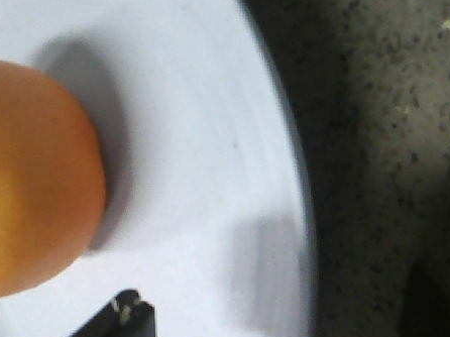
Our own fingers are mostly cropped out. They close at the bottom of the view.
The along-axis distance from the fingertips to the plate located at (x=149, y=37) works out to 2.5 inches.
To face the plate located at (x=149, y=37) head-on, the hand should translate 1.5 inches to the left and 2.4 inches up.
